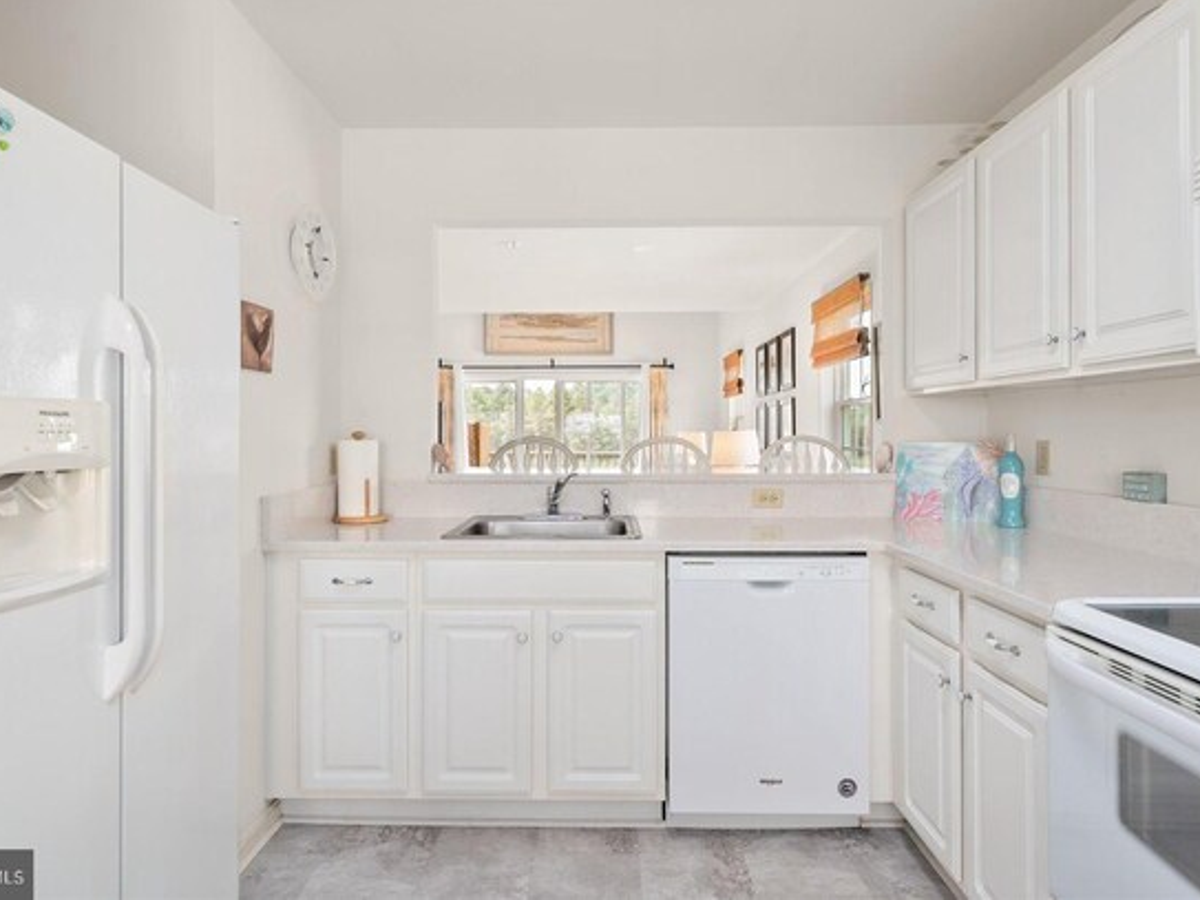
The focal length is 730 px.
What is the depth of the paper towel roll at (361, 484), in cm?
253.3
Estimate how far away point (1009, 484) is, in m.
2.322
